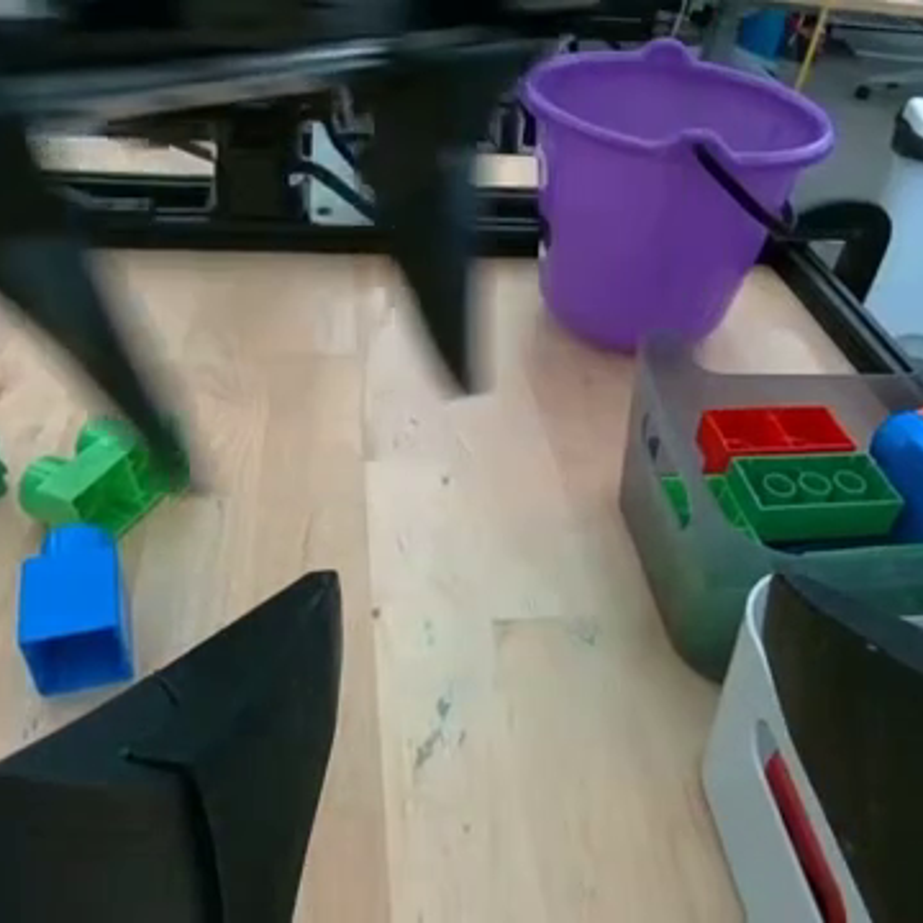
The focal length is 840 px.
Query: Whats the length of the blue brick seen at (70, 601)
Options: 38 mm | 58 mm
Result: 58 mm
Query: I'd like to know the width of the blue brick seen at (70, 601).
Options: 61 mm | 33 mm
Result: 33 mm
Query: What distance separates the blue brick seen at (70, 601) from the camera?
Options: 32 mm | 66 mm | 135 mm | 279 mm
Result: 279 mm
